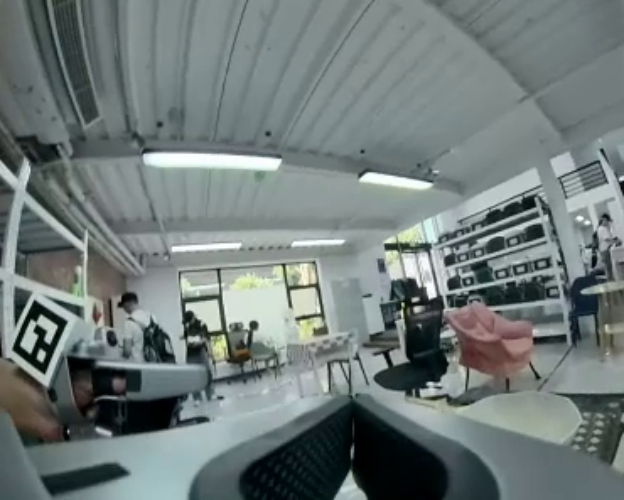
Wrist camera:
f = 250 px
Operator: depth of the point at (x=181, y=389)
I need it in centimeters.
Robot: 21.6 cm
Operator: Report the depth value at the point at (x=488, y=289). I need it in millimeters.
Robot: 3422 mm
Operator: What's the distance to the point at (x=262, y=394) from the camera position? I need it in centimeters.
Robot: 376.8 cm
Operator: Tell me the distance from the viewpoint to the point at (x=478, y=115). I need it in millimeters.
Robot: 2353 mm
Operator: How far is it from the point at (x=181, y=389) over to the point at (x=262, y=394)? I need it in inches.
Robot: 166.3 in
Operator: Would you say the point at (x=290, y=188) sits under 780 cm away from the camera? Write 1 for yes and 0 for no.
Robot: 1
